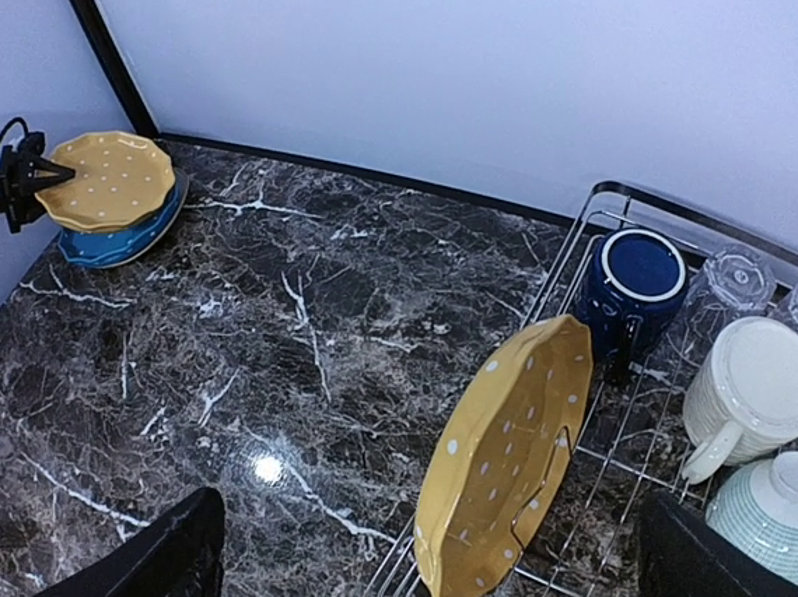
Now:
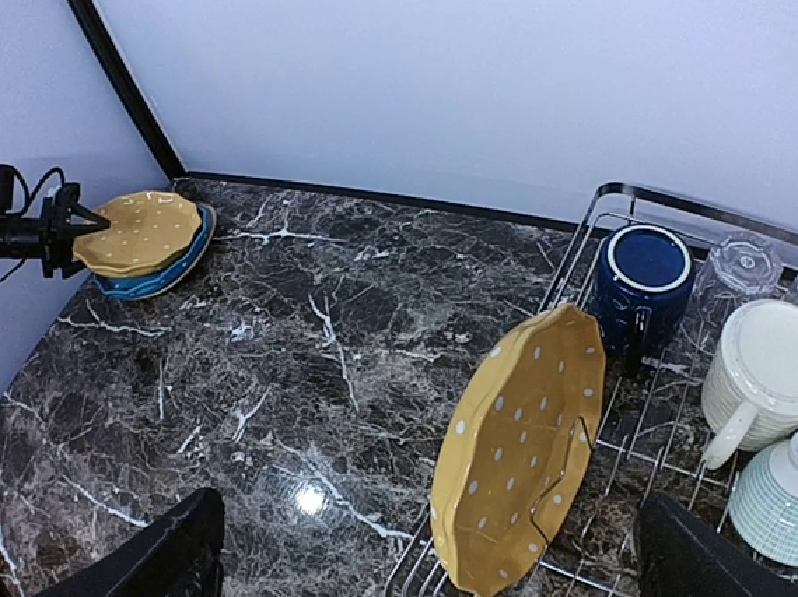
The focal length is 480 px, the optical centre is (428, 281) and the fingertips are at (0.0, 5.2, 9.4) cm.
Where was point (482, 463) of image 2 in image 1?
[472, 480]
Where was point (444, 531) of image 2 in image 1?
[429, 549]
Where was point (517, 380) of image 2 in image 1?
[511, 396]
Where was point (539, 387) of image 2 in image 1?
[528, 398]
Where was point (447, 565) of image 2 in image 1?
[429, 582]
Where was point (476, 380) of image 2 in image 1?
[471, 395]
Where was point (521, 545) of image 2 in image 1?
[497, 552]
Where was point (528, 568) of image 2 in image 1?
[503, 575]
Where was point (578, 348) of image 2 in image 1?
[568, 356]
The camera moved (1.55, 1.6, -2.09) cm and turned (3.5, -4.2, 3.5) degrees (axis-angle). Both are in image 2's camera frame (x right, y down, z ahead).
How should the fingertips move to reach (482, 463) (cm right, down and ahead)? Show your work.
In image 1: (472, 480)
Lens distortion: small
Corrected for the turn = (472, 480) rotated by (-3.5, 4.2, -3.5) degrees = (523, 513)
Shift in y = 513 - 463 = 50 px
Pixels from centre = 513 - 281 = 232 px
Depth = (focal length · move down - pixels from centre · move ahead) / shift = (480 · 1.6 - 232 · (-2.09)) / 50 = (768 - (-484.88)) / 50 = 1252.88 / 50 = 25.1 cm
Right of the camera ≈ 2.9 cm
Down from the camera ≈ 10.0 cm
Offset = (right, down, depth) - fingertips = (2.9, 10.0, 25.1) - (0.0, 5.2, 9.4) = (2.9, 4.8, 15.7) cm
Between the fingers? no
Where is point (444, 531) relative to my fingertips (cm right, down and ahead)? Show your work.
In image 1: (429, 549)
Lens distortion: too large to triangulate
Depth ≈ 21.4 cm
Right of the camera ≈ 0.8 cm
Down from the camera ≈ 12.3 cm
Offset = (right, down, depth) - fingertips = (0.8, 12.3, 21.4) - (0.0, 5.2, 9.4) = (0.8, 7.1, 12.0) cm
Between the fingers? no
